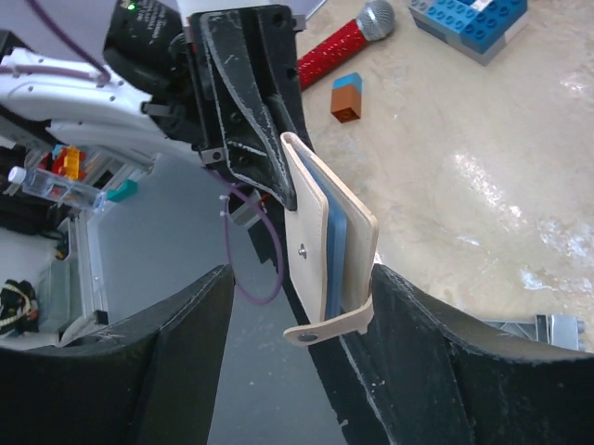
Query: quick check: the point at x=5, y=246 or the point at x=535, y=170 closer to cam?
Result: point at x=535, y=170
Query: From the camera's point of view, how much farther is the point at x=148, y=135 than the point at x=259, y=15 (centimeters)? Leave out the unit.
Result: 20.4
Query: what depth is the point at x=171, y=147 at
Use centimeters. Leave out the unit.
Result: 44.1
